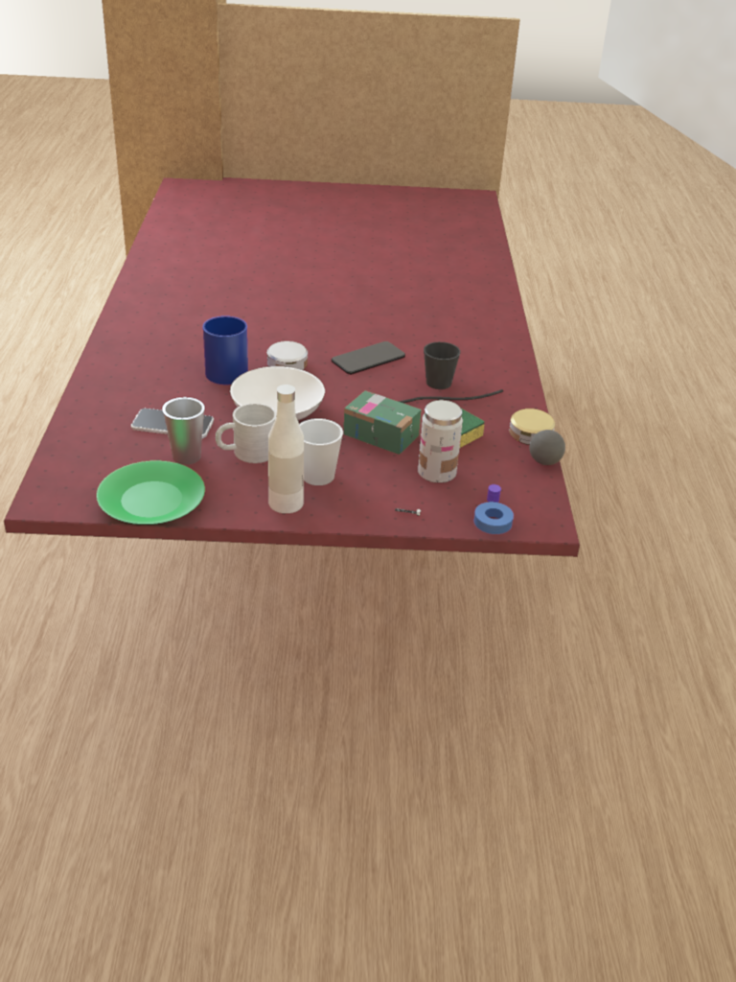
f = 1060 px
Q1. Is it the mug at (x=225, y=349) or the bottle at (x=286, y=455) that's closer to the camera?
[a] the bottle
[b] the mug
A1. a

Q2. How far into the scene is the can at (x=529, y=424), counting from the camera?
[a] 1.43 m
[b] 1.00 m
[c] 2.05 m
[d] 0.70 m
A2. c

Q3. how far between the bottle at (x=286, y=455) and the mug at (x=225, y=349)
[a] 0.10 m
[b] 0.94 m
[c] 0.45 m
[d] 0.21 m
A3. c

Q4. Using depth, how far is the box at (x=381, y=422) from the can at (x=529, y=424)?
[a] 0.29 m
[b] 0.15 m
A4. a

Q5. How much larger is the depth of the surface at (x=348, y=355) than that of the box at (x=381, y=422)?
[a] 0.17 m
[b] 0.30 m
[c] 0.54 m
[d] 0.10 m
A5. b

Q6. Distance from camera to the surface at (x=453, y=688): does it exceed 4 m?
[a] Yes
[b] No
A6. b

